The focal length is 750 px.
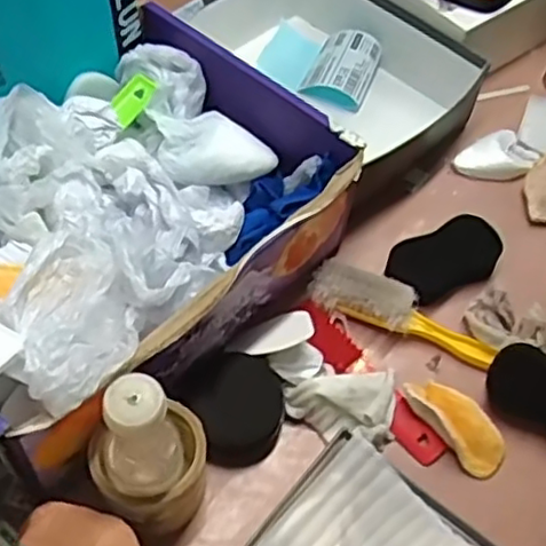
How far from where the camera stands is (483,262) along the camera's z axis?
777 mm

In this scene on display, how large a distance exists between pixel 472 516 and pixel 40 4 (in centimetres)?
58.7

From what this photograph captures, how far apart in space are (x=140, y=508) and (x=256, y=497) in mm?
118

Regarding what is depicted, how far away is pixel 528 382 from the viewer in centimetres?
69.0

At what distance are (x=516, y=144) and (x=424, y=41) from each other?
0.546ft

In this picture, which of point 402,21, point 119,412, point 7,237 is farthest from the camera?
point 402,21

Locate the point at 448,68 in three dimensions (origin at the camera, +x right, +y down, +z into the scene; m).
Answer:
(0.209, -0.245, 0.883)

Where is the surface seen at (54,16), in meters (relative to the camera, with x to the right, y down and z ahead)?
(-0.199, -0.234, 0.674)

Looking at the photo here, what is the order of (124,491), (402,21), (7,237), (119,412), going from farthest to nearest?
1. (402,21)
2. (7,237)
3. (124,491)
4. (119,412)

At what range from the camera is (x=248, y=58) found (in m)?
1.02

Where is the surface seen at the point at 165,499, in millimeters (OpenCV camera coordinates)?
(-80, 169, 559)

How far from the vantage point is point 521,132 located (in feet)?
2.94

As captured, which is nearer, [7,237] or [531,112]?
[7,237]

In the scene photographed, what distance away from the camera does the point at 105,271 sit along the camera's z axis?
61.0 centimetres

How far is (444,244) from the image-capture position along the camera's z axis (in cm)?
77.8

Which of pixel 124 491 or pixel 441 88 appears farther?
pixel 441 88

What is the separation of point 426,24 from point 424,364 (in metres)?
0.41

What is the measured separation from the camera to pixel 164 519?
58.0 centimetres

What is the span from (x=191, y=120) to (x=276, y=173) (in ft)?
0.33

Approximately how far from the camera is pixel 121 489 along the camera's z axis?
54.9 centimetres

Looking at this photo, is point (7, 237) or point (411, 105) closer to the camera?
point (7, 237)

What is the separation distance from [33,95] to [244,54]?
1.337ft

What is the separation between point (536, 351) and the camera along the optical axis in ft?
2.31
